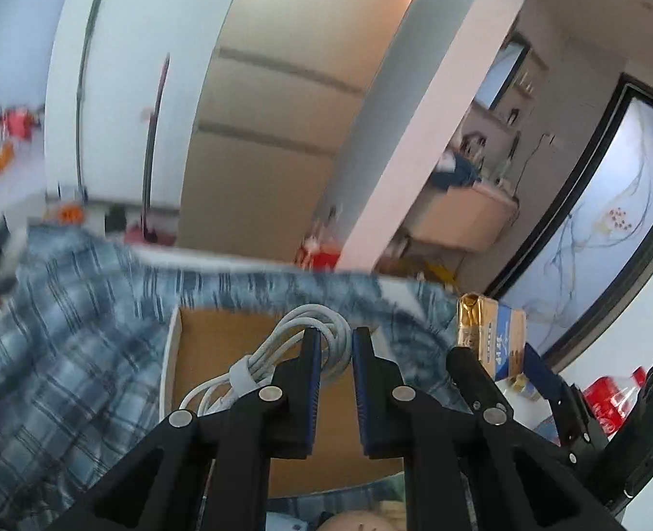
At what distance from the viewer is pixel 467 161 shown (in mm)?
1267

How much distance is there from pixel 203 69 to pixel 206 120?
1.701 feet

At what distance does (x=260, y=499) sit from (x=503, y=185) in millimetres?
2093

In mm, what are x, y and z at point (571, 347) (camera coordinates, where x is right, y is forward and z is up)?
(1554, 1361, -538)

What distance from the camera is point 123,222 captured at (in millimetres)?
1334

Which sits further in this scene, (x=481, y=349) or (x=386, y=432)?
(x=481, y=349)

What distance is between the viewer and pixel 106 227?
49.39 inches

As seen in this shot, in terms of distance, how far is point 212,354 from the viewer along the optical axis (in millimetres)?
290

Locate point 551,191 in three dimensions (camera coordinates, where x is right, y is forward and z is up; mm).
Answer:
(1485, 1509, 483)

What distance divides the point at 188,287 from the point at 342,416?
235 millimetres

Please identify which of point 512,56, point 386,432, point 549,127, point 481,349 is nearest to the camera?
point 386,432

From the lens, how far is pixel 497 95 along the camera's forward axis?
57.60 inches

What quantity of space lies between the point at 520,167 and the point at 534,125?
0.36 m

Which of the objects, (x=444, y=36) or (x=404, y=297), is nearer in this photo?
(x=404, y=297)

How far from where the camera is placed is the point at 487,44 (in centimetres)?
84.1

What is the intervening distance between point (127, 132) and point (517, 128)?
244.2cm

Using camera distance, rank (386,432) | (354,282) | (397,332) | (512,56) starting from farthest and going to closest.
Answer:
(512,56), (354,282), (397,332), (386,432)

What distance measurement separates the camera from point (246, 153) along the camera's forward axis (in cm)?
91.5

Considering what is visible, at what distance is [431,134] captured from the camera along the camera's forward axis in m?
1.12

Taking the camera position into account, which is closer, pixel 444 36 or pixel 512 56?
pixel 444 36

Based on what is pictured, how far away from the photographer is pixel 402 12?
676 millimetres

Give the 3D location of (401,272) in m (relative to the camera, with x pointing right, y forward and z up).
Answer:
(0.518, 2.014, -0.048)
